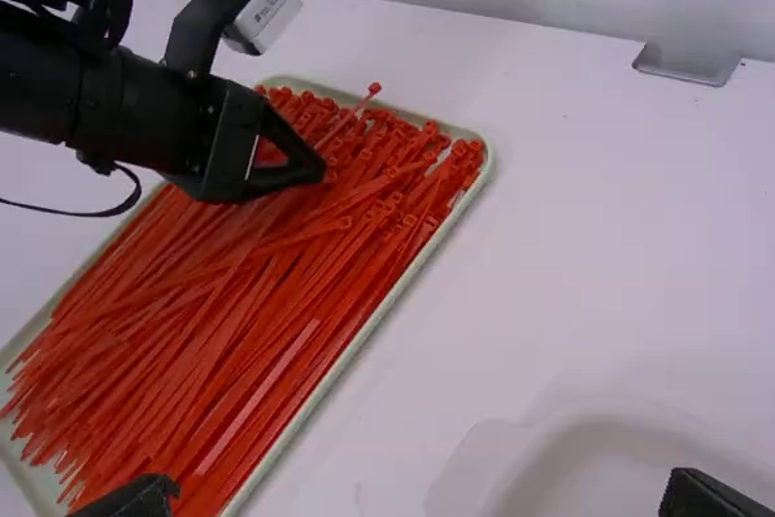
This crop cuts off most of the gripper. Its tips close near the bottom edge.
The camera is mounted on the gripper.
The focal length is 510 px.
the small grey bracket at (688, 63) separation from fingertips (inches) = 15.7
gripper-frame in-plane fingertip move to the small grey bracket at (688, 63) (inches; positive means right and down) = [7.7, -3.0]
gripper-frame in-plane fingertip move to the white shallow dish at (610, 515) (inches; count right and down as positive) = [3.5, 4.6]
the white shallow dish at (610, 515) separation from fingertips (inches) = 7.1
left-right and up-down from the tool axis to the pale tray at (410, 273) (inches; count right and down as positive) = [-0.2, 1.8]
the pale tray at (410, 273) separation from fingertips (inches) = 9.3
